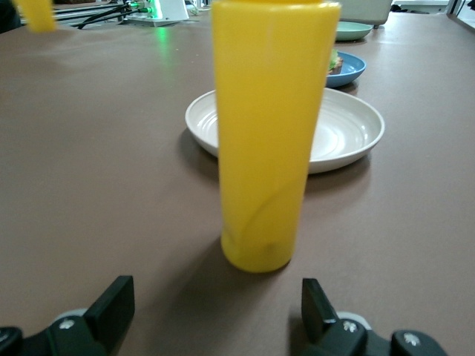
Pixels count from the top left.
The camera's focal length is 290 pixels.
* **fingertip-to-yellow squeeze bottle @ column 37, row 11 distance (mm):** 143
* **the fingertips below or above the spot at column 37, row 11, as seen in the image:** below
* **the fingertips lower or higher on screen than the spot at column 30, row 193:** lower
